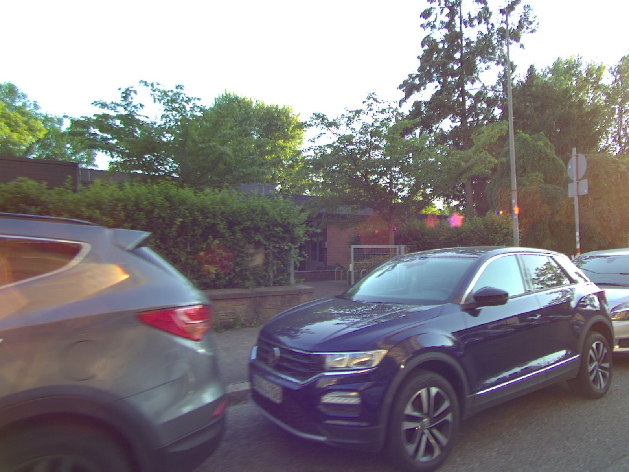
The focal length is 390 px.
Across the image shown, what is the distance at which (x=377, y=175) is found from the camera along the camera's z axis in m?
13.0

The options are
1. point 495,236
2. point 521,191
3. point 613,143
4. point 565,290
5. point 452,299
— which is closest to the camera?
point 452,299

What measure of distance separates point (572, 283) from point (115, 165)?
9542 mm

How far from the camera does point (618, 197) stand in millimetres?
15701

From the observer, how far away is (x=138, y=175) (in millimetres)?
10328

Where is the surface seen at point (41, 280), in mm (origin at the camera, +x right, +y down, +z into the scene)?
(-1328, 207, 1889)

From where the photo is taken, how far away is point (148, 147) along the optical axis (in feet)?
29.6

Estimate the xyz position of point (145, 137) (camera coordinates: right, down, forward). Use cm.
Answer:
(-386, -217, 889)

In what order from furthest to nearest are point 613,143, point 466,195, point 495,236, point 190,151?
1. point 613,143
2. point 466,195
3. point 495,236
4. point 190,151

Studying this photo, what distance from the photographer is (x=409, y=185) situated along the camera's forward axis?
43.2 feet

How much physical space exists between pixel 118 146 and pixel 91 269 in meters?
8.10

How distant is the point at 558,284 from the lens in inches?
159

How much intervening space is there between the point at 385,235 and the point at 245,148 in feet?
26.6

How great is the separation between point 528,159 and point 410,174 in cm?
772

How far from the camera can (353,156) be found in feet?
41.8

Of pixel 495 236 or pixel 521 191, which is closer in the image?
pixel 495 236

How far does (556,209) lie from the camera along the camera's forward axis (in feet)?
53.2

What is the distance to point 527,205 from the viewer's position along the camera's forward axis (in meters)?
16.6

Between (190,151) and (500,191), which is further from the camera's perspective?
(500,191)

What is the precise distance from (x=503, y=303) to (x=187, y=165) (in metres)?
8.61

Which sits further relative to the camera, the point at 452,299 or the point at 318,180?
the point at 318,180

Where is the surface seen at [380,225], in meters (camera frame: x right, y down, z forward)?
(2.84, -0.45, 16.54)

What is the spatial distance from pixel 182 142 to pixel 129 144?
1158mm
